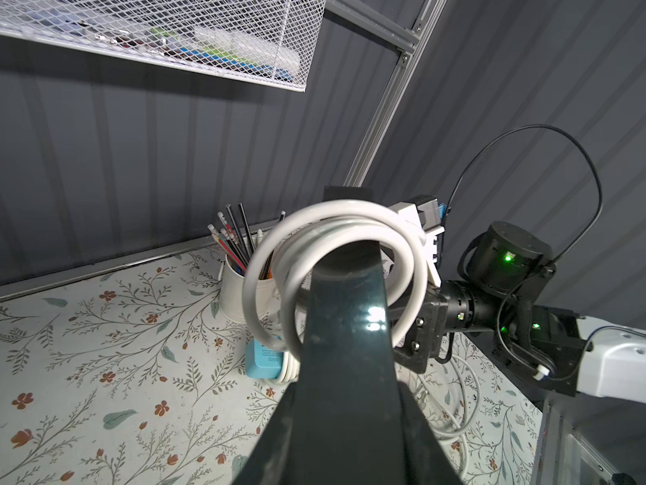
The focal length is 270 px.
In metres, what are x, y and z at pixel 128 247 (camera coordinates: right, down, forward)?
(-0.354, 0.008, 0.530)

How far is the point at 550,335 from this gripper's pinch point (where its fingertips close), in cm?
29.2

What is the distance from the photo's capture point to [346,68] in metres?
0.567

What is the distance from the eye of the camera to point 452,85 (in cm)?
59.9

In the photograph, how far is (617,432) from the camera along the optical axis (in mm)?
525

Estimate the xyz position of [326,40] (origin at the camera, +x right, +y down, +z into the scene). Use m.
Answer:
(0.008, -0.345, 0.497)

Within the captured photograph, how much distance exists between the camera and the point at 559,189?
1.650 feet

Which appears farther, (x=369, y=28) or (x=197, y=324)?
(x=369, y=28)

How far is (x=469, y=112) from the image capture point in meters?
0.586

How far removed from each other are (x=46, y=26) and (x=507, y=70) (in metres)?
0.677

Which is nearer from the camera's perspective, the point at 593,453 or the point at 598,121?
the point at 598,121

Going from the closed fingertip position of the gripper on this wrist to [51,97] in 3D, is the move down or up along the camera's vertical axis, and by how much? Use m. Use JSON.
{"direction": "up", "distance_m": 0.207}

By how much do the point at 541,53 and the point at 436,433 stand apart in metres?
0.687

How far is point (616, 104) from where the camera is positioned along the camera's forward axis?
0.425 metres

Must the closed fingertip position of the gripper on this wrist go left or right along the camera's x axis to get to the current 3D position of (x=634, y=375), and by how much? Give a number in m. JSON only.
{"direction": "right", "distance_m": 0.283}

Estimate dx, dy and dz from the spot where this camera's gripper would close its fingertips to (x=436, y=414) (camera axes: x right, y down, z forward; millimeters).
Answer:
(207, 254, 402)

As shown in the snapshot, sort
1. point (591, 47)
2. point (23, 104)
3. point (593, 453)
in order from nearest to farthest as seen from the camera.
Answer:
point (23, 104) → point (591, 47) → point (593, 453)

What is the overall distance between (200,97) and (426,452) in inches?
19.58

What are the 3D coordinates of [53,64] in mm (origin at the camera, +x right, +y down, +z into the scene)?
(-293, -183, 323)

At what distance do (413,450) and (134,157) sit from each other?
505 mm

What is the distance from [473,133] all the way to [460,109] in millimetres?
61

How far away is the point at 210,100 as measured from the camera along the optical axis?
0.446m

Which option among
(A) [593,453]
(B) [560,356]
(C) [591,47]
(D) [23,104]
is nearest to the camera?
(B) [560,356]

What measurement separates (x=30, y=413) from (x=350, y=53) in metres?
0.699

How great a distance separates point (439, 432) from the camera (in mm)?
471

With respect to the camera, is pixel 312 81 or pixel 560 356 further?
pixel 312 81

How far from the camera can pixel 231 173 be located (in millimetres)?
561
